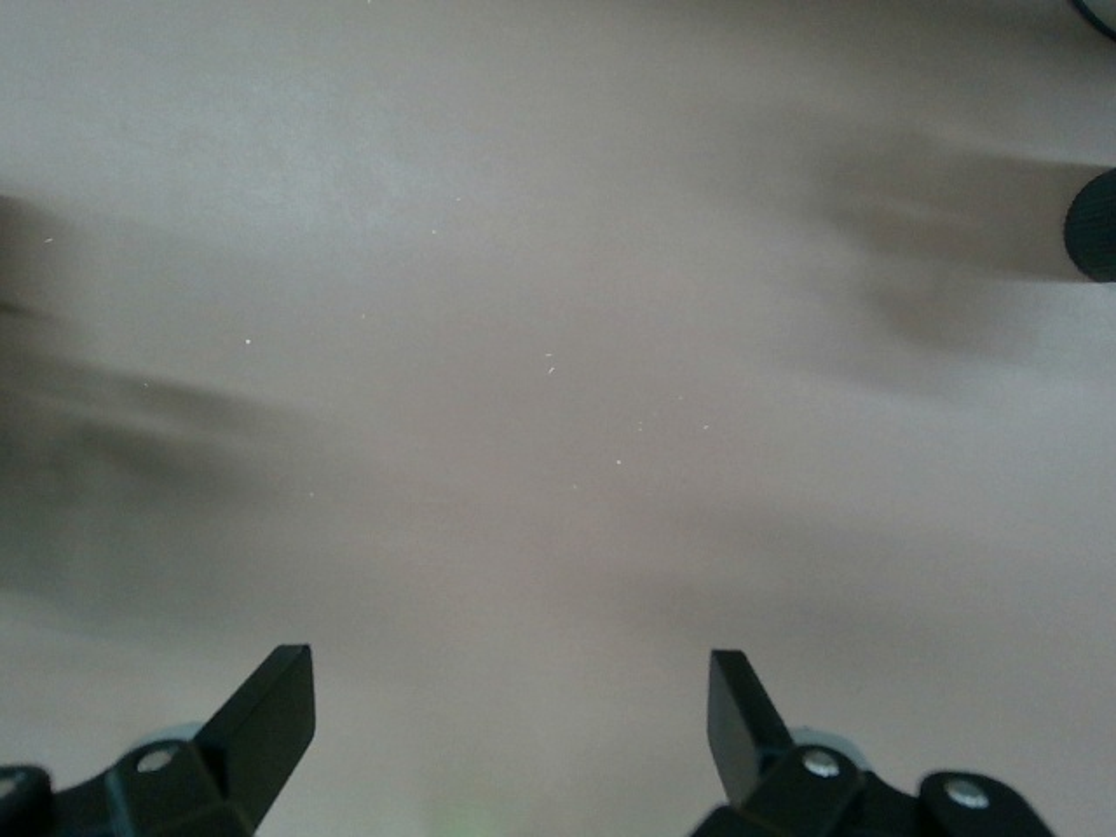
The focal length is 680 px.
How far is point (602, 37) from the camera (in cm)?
54.8
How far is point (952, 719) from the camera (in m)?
0.650
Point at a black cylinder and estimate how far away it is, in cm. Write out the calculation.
Position in the image: (1087, 243)
Edge pixels: (1089, 183), (1089, 276)
Size in the image = 276 - 183 = 93 px
Actual size: about 7.5 cm
Distance from the camera = focal length * actual size / size in the image = 680 * 7.5 / 93 = 54.8 cm
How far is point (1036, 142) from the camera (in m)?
0.559
